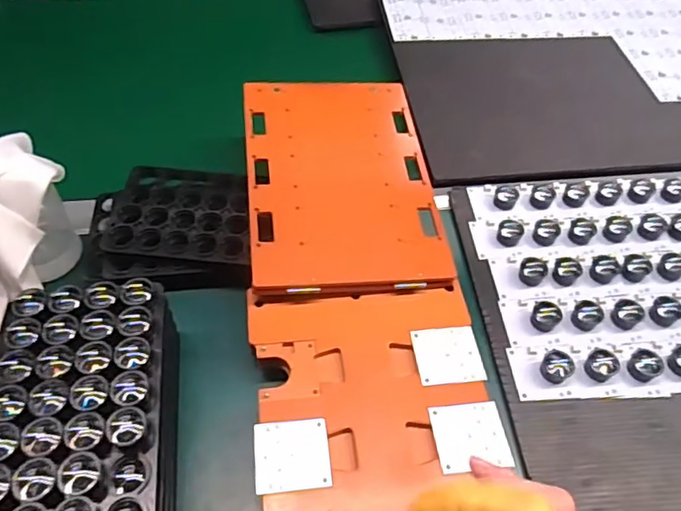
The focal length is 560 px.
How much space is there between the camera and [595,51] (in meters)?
0.688

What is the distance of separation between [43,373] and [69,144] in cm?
71.1

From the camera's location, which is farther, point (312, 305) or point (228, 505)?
point (312, 305)

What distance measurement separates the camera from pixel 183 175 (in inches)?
20.29

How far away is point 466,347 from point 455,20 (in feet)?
1.561

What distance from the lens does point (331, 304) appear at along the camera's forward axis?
17.14 inches

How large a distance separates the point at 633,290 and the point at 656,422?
116mm

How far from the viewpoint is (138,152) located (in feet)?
3.127

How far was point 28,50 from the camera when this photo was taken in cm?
82.1

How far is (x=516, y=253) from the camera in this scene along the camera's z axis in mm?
505

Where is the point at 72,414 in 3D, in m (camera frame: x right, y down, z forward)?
(-0.158, 0.093, 0.326)

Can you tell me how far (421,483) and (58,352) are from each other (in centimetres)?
24.5

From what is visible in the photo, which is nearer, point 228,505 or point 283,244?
point 228,505

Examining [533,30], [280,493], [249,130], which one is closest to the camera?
[280,493]

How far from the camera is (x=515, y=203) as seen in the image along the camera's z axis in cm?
54.2

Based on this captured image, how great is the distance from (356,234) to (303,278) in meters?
0.061

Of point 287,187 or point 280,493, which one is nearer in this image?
point 280,493

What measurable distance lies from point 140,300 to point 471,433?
9.48 inches

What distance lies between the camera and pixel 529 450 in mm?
408

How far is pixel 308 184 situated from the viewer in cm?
47.8

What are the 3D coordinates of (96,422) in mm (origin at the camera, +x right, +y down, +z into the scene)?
(-143, 97, 324)

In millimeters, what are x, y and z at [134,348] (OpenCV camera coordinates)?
(-132, 59, 353)

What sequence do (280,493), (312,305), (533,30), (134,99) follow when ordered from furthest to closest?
(134,99)
(533,30)
(312,305)
(280,493)
